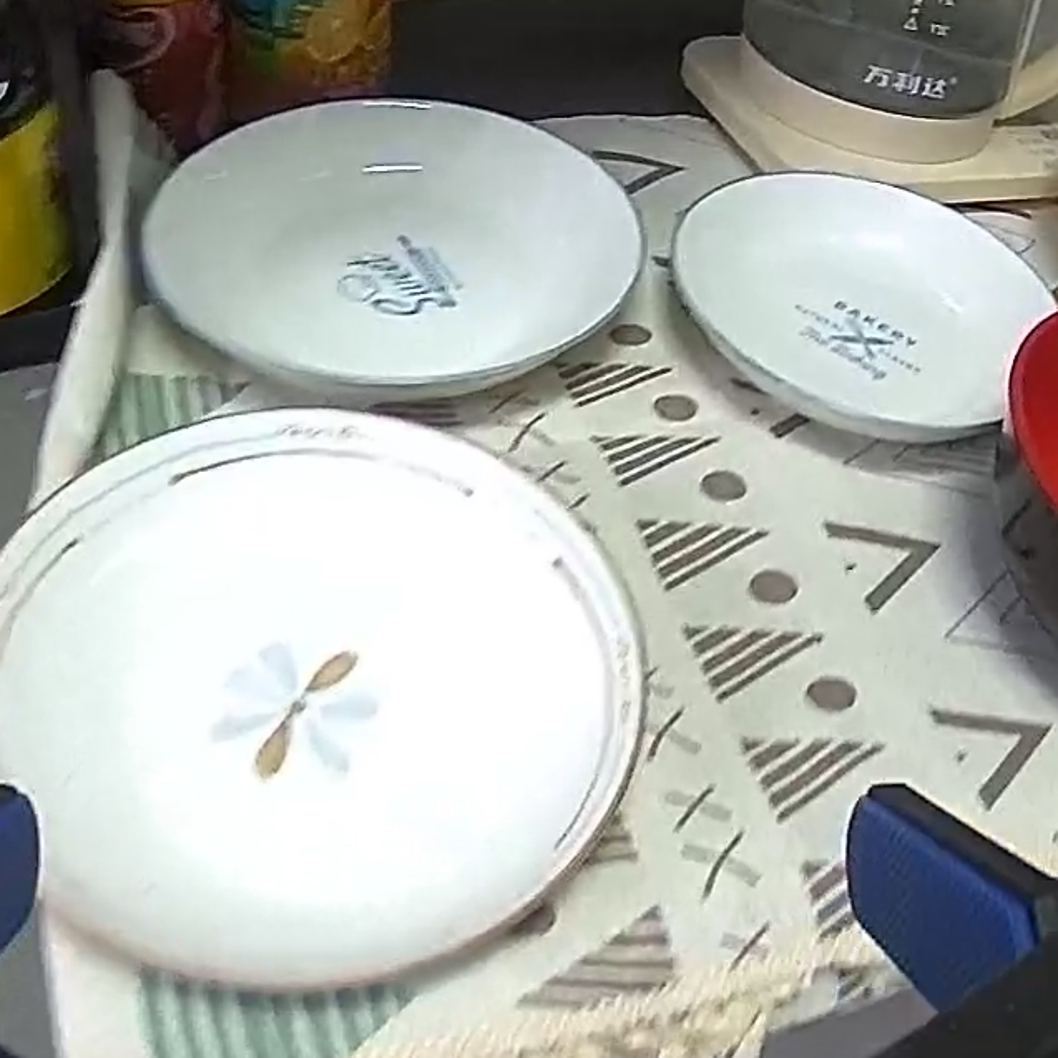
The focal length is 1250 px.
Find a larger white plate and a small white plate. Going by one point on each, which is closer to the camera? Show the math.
Larger white plate: at (308, 685), depth ~ 36.3 cm
Small white plate: at (381, 249), depth ~ 51.4 cm
Compare the depths: 36.3 < 51.4
Answer: larger white plate
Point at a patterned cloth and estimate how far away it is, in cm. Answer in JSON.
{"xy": [834, 618], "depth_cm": 39.4}
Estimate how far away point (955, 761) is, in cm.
35.6
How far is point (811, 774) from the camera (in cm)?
35.2
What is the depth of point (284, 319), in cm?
48.0
